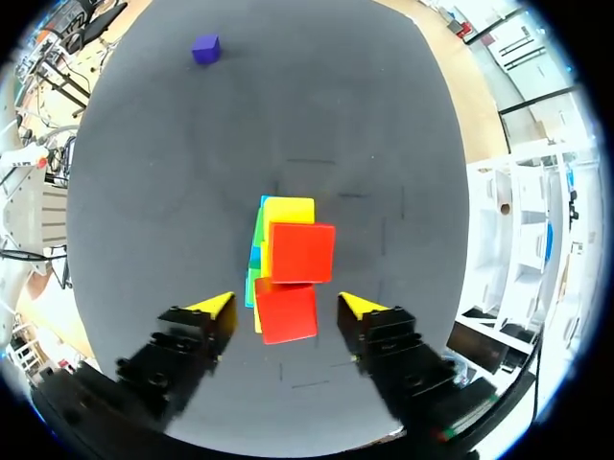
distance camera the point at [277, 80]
20.3 centimetres.
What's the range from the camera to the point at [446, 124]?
24.8 centimetres.
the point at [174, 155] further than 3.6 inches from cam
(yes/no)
Yes.
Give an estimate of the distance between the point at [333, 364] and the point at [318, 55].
43.1 centimetres.
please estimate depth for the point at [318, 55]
20.9 centimetres.
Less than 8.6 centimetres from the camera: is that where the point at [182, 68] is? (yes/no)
No.
